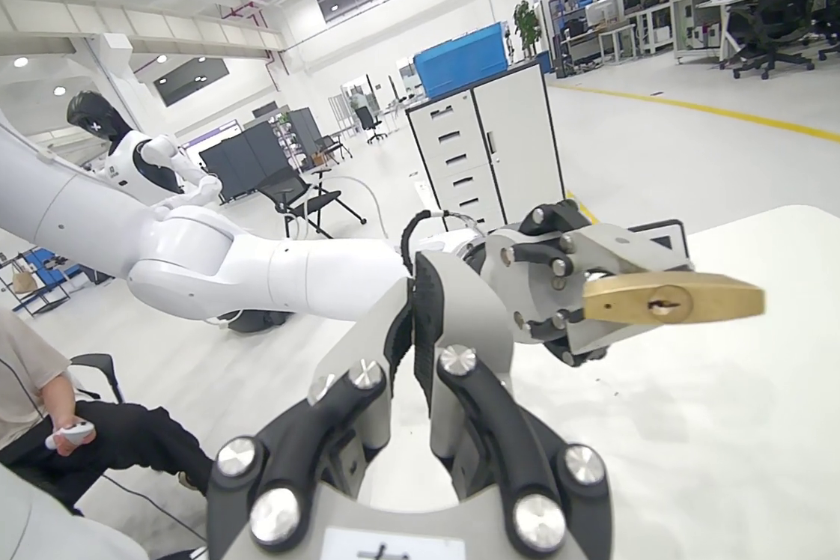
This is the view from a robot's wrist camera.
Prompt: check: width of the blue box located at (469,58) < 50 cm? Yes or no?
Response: yes

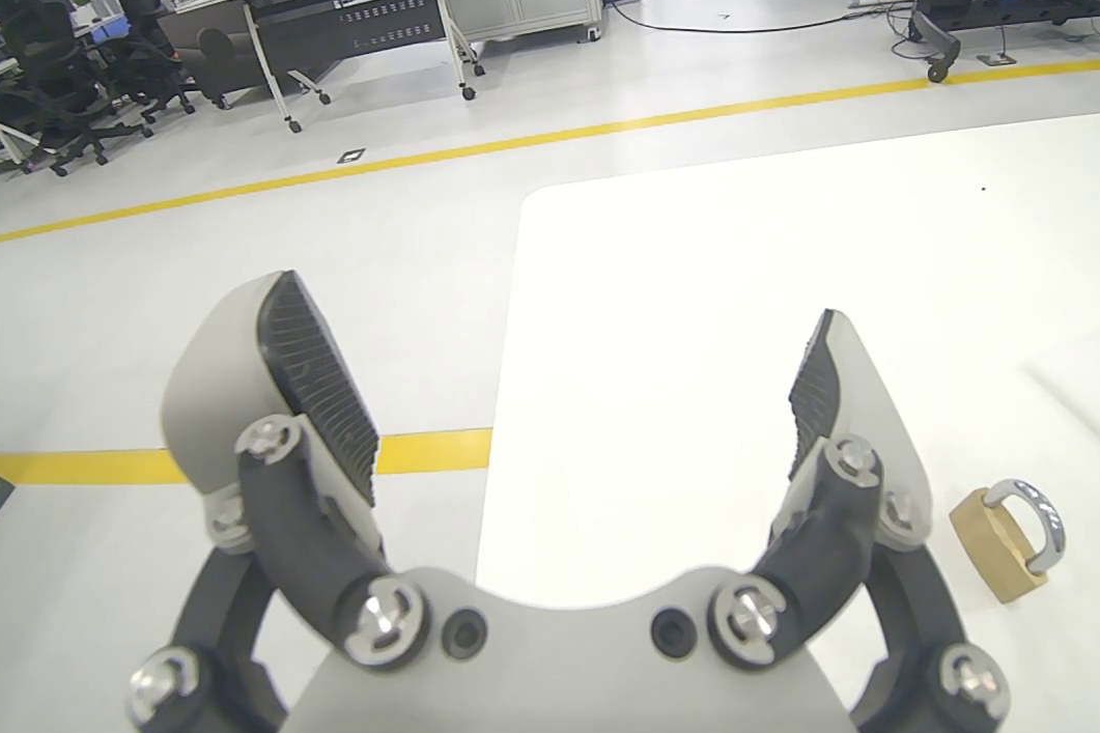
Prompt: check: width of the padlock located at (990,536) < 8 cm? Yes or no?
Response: yes

